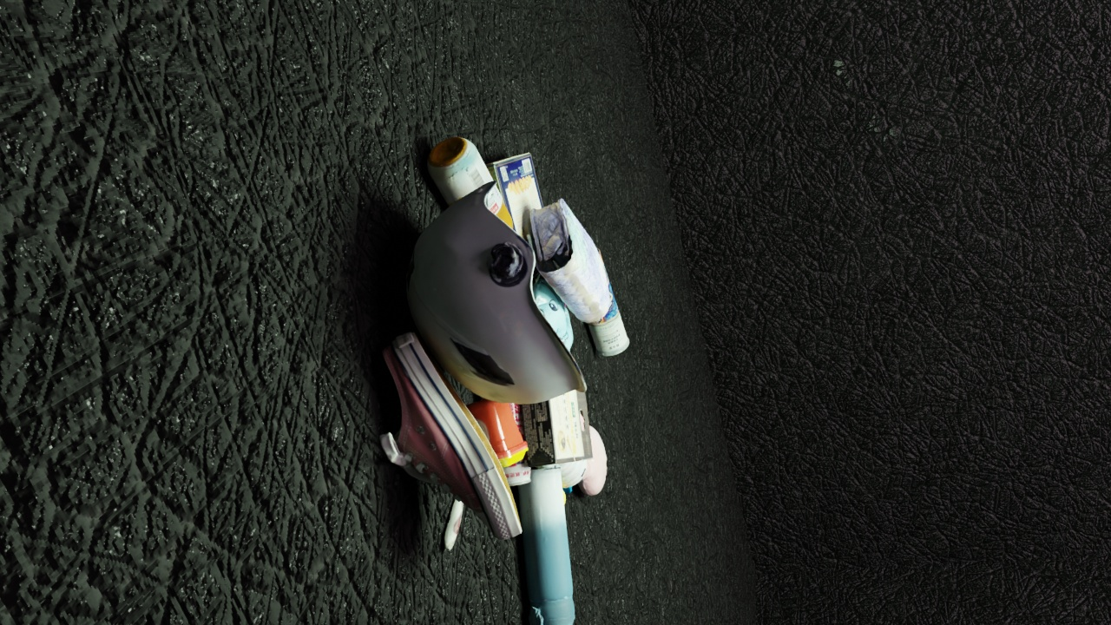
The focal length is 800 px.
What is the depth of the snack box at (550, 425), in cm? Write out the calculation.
Edge pixels: (551, 399), (562, 463)
Physical size ≈ 8.8 cm
Size in pixels = √((562 - 551)² + (463 - 399)²) = 65 px
Depth = focal length · physical size / size in pixels = 800 · 8.8 / 65 = 108.3 cm
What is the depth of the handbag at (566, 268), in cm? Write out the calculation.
Edge pixels: (537, 208), (603, 318)
Physical size ≈ 20.0 cm
Size in pixels = √((603 - 537)² + (318 - 208)²) = 128 px
Depth = focal length · physical size / size in pixels = 800 · 20.0 / 128 = 125.0 cm
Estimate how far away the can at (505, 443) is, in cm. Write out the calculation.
Edge pixels: (486, 400), (529, 483)
Physical size ≈ 12.3 cm
Size in pixels = √((529 - 486)² + (483 - 400)²) = 93 px
Depth = focal length · physical size / size in pixels = 800 · 12.3 / 93 = 105.8 cm
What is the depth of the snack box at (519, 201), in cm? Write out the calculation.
Edge pixels: (497, 160), (530, 239)
Physical size ≈ 13.2 cm
Size in pixels = √((530 - 497)² + (239 - 160)²) = 86 px
Depth = focal length · physical size / size in pixels = 800 · 13.2 / 86 = 122.8 cm
